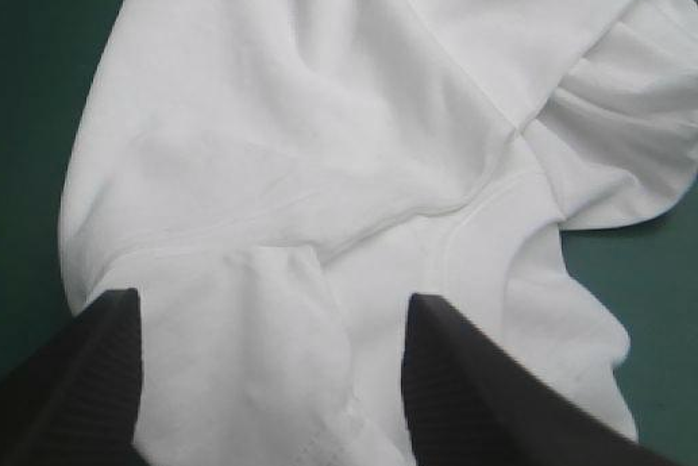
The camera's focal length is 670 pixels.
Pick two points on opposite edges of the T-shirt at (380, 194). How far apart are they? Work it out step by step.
Real size ≈ 23.6 cm
Endpoints: (64, 194), (682, 194)
Size in the image = 682 − 64 = 618 px
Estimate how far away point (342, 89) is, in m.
0.294
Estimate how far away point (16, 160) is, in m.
0.290
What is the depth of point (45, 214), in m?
0.270
